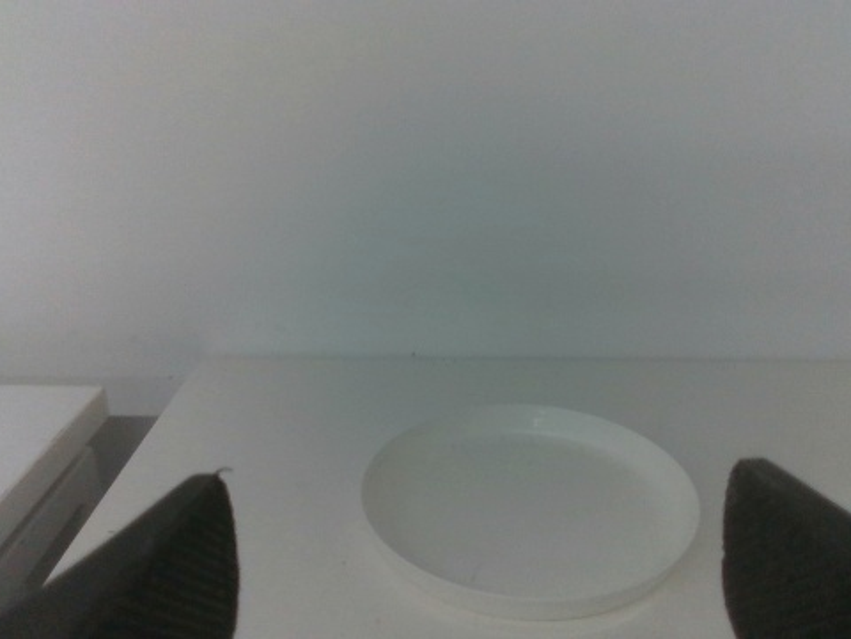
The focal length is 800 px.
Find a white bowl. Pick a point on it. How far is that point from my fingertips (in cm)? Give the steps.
Where the fingertips would meet: pixel (480, 529), depth: about 11.9 cm
White bowl: pixel (529, 506), depth: about 46.4 cm
Forward = object depth - fingertip depth = 46.4 - 11.9 = 34.5 cm
Right of the fingertips: about 4.0 cm
Down from the fingertips: about 7.7 cm
Total distance = sqrt(forward^2 + right^2 + down^2) = sqrt(34.5^2 + 4.0^2 + 7.7^2) = 35.6 cm
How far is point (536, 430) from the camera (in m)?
0.529
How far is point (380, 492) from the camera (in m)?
0.463
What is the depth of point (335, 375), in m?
0.633
